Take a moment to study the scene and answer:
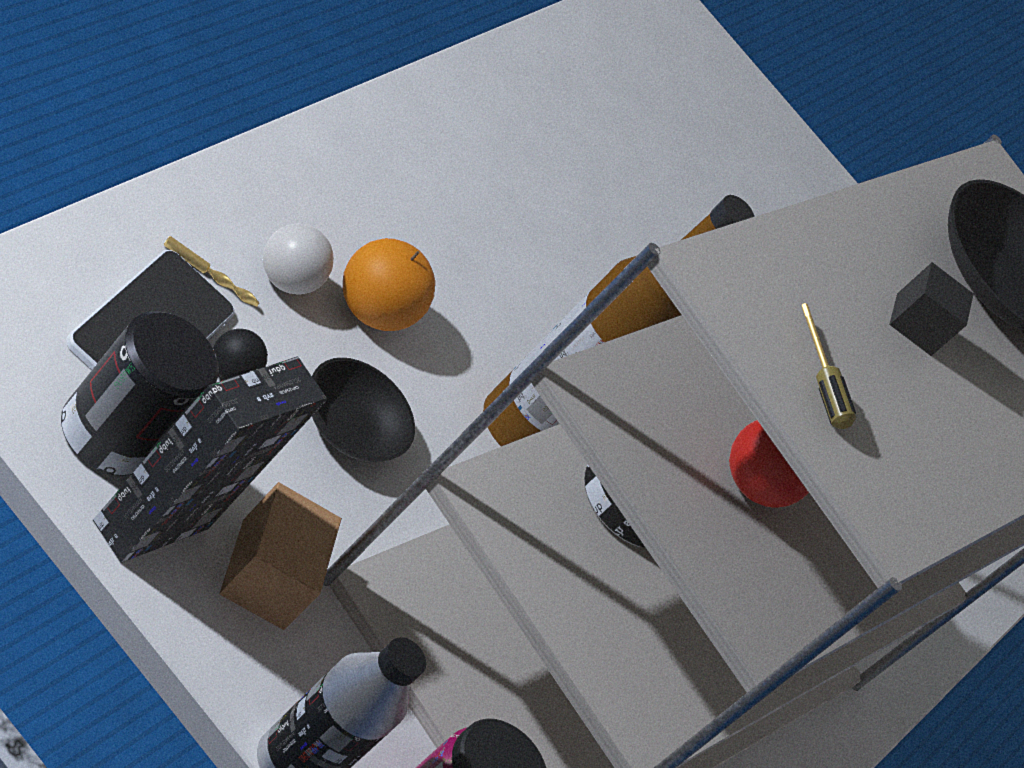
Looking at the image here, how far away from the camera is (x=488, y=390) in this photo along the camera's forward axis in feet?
7.276

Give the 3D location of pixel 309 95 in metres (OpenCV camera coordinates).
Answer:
(-0.291, -0.414, 3.821)

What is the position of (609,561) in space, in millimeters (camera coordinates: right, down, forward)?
(71, 130, 1948)

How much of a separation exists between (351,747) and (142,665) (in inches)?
6.84

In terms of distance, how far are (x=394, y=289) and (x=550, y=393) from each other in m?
0.355

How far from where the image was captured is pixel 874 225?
189.1cm

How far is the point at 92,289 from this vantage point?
2.023 meters

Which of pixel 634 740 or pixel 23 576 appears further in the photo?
pixel 23 576

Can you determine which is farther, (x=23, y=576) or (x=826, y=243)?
(x=23, y=576)

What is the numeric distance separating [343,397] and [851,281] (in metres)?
0.465

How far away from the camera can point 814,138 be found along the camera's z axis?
8.987 feet

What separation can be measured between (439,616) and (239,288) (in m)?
0.313

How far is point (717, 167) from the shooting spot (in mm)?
2606

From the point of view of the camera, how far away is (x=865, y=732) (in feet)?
7.351

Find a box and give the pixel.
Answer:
(281,556)

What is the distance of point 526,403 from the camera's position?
7.073ft

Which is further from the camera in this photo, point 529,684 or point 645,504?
point 529,684

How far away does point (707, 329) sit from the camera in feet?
5.614

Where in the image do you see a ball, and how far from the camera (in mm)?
(239, 352), 2019 mm
